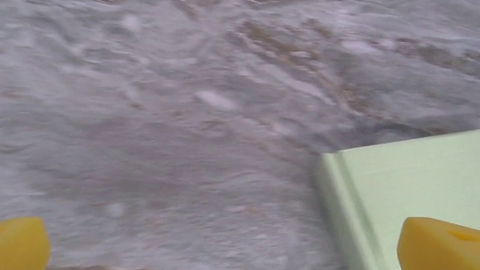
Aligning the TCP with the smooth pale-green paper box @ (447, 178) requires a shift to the right.
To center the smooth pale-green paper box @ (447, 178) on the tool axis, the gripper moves 15.0 centimeters to the right and 7.4 centimeters down.
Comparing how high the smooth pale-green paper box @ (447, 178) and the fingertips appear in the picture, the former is higher.
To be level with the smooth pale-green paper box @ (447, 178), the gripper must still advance 12.4 centimeters.
